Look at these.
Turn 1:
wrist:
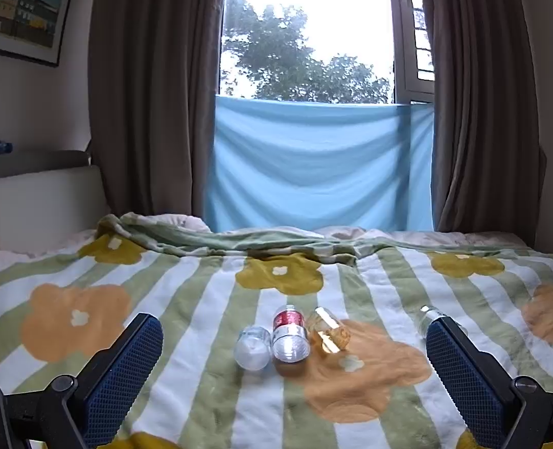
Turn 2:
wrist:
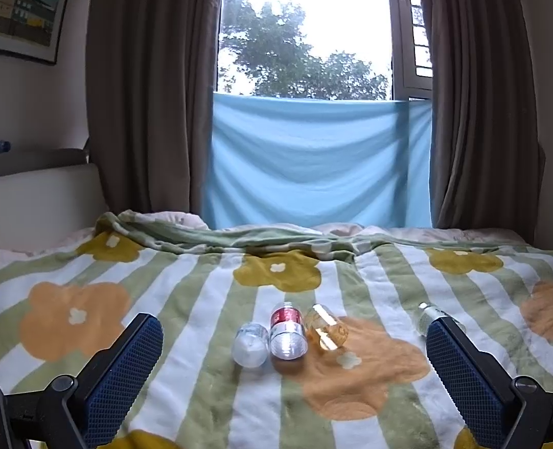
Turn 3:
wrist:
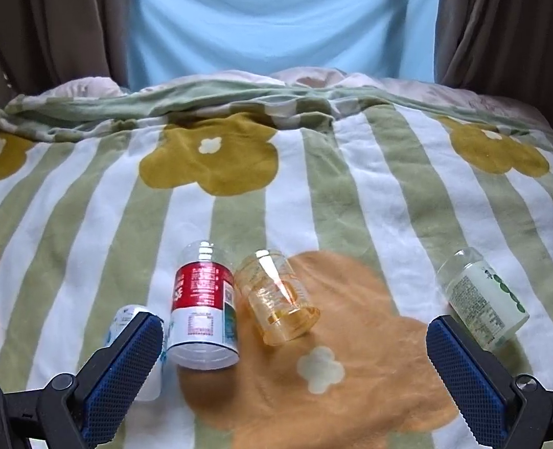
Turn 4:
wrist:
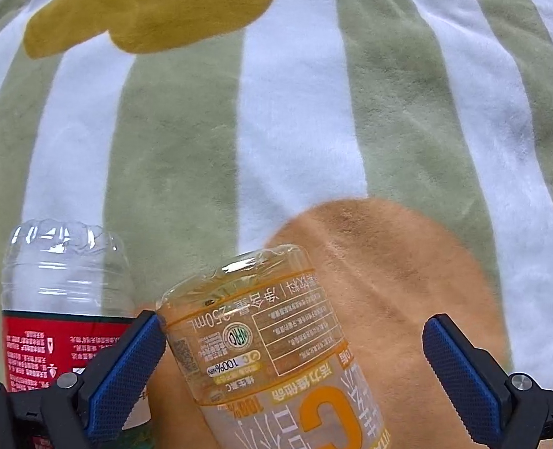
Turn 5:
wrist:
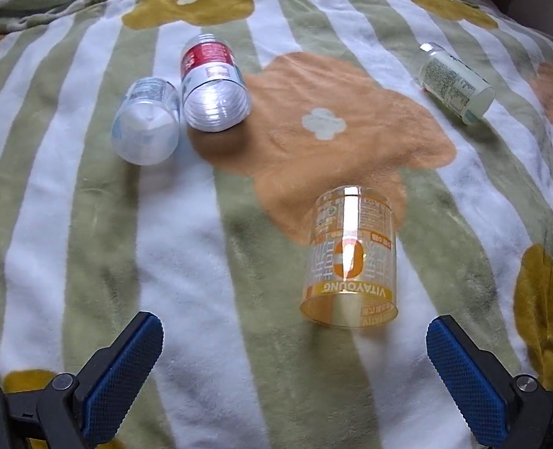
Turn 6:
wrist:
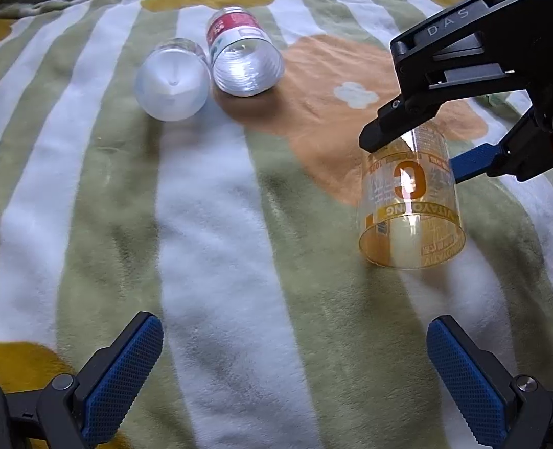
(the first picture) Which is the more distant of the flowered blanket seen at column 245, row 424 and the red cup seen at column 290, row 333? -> red cup
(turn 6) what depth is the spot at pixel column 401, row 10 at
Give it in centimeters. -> 42.6
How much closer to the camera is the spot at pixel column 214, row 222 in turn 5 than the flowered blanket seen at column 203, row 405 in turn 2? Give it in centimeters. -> 16.0
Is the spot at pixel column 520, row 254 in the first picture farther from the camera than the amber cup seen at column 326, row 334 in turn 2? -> yep
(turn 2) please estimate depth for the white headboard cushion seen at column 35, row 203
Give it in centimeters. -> 82.7
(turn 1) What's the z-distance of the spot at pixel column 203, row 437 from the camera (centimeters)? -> 33.4
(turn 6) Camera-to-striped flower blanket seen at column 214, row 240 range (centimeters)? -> 18.0
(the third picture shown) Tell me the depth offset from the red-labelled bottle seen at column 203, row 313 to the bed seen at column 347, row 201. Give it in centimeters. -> 18.1
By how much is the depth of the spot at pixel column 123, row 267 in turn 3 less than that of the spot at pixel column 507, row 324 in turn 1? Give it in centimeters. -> 16.5
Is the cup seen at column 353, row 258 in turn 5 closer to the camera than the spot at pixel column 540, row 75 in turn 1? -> yep
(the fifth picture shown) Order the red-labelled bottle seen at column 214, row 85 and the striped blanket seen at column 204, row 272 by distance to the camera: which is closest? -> striped blanket
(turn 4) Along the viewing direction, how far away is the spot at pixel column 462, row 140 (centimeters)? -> 15.7
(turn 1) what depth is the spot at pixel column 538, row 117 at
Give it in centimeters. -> 103.9
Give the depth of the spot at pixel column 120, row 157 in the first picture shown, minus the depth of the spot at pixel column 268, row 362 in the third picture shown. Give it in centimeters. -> 94.9
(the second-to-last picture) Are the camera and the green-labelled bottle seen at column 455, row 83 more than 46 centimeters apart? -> nope
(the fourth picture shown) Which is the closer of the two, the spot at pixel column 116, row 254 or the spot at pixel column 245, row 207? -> spot at pixel column 116, row 254
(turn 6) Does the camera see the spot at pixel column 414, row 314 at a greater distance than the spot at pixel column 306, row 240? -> nope
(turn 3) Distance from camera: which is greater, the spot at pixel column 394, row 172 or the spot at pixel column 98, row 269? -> spot at pixel column 394, row 172
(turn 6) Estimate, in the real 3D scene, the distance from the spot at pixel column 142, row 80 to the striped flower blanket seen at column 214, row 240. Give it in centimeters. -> 13.7
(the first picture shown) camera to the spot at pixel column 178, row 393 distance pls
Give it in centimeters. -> 41.6
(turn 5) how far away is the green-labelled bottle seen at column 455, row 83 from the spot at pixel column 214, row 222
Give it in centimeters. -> 30.5
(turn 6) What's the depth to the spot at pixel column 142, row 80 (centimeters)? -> 20.5
